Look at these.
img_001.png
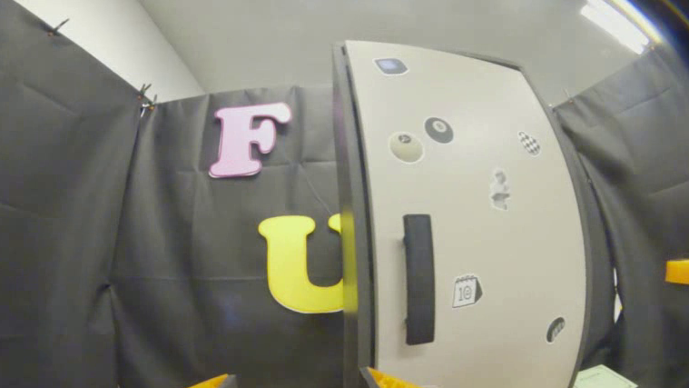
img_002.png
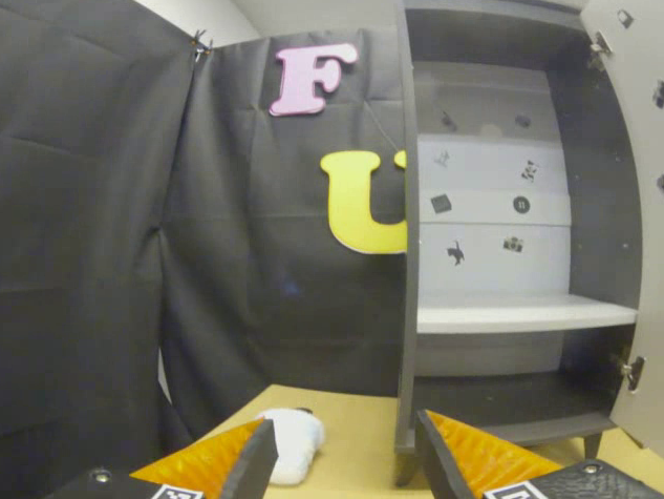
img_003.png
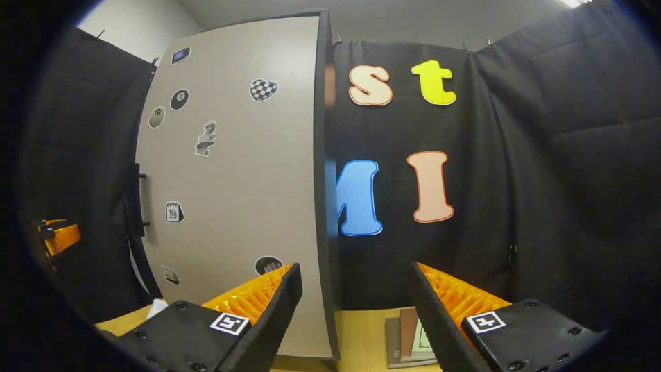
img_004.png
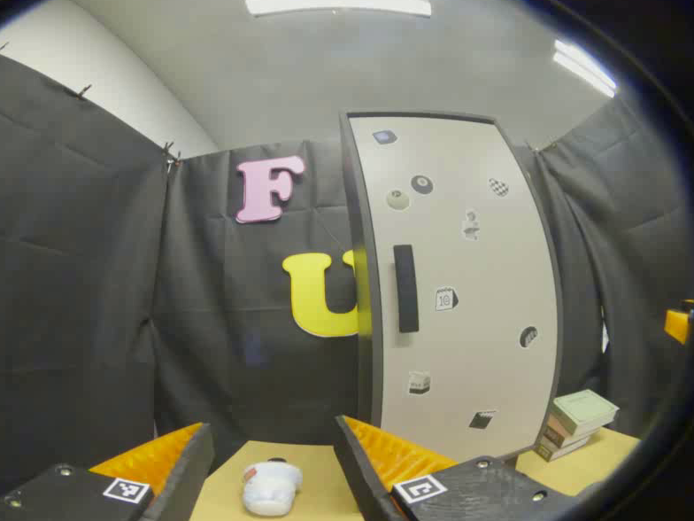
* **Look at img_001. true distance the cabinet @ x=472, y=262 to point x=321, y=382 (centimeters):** 69.5
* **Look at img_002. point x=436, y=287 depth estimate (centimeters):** 70.1
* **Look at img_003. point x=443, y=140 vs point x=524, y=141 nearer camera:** point x=524, y=141
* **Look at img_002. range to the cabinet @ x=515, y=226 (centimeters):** 66.3
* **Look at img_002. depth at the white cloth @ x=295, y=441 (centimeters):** 48.0
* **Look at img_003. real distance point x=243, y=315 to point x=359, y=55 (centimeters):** 108.0
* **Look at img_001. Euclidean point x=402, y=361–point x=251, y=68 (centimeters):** 325.3
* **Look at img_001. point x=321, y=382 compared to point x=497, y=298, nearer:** point x=497, y=298
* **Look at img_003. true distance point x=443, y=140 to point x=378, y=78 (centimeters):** 41.9
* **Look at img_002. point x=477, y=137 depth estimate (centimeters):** 69.5
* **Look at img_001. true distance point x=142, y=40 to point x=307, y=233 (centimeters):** 246.4
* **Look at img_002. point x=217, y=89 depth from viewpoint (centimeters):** 113.8
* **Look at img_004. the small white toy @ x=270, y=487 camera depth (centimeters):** 38.9
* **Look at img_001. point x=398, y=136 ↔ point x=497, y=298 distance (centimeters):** 26.1
